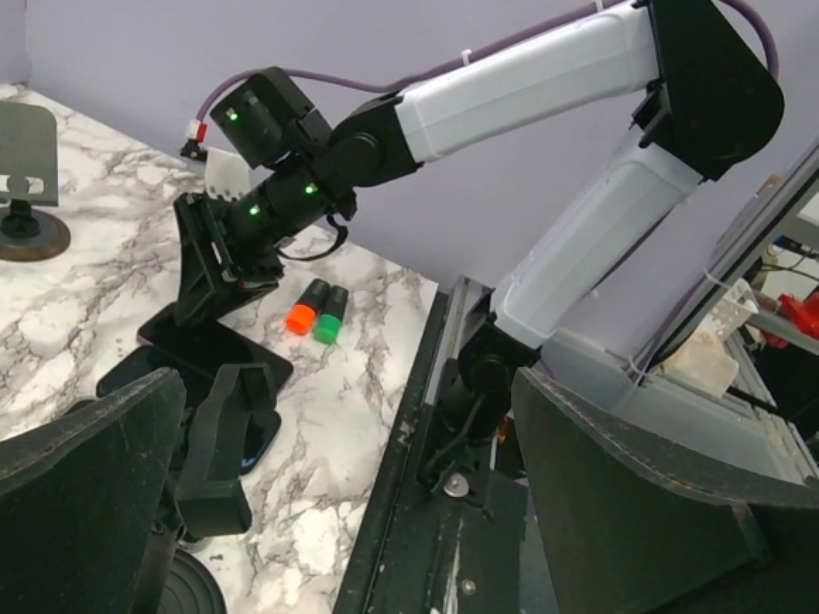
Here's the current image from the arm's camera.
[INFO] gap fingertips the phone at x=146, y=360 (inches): 16
